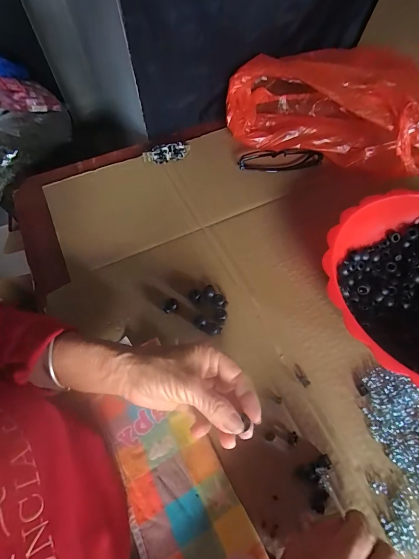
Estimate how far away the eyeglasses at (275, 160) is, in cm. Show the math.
Edges: (237, 163), (323, 158)
Real size ≈ 14.1 cm
Size in the image = √((323 − 237)² + (163 − 158)²) = 86 px
Focal length ≈ 310 px
Depth = focal length × real size / size in the image = 310 × 14.1 / 86 = 50.8 cm
